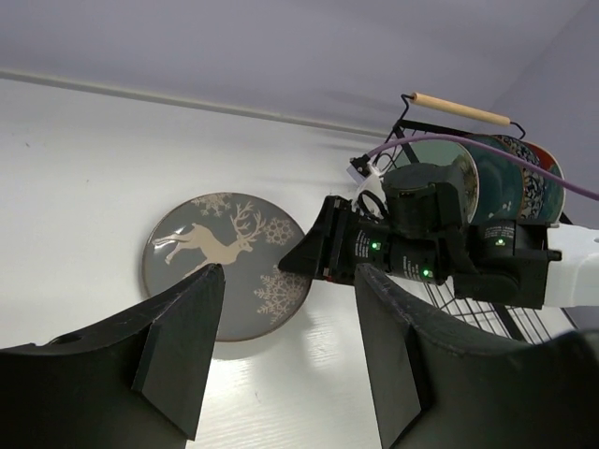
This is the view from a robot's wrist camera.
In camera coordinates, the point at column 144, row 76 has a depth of 63.0 cm.
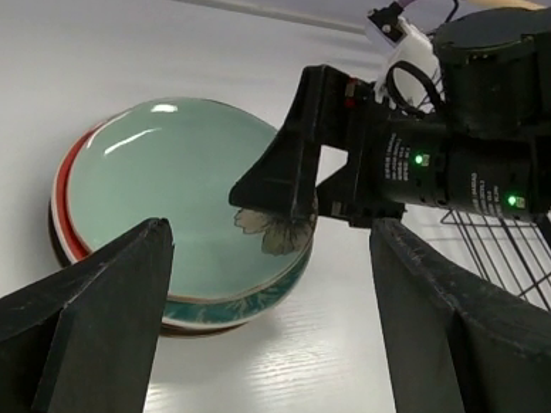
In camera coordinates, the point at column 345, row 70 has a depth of 74.5 cm.
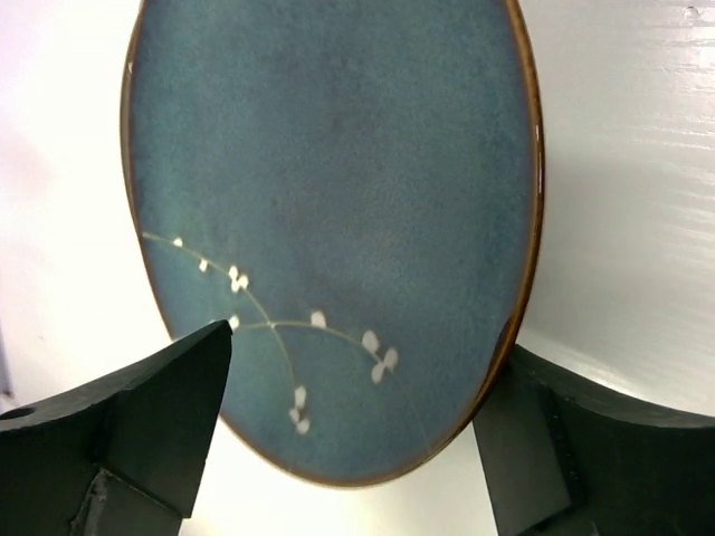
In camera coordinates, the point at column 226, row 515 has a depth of 28.2 cm.
